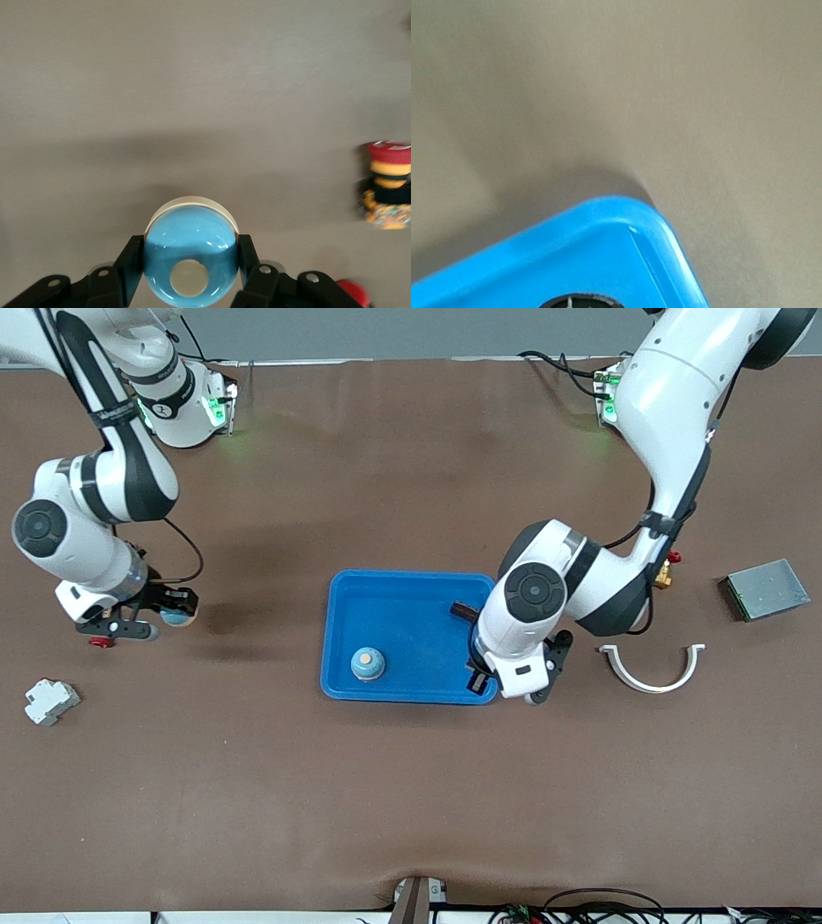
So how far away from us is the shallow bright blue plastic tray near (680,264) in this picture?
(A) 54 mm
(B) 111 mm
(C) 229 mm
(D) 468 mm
(C) 229 mm
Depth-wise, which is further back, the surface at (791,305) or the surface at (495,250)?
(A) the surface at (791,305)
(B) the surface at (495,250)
(A) the surface at (791,305)
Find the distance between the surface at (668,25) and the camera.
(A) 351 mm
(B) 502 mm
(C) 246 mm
(C) 246 mm
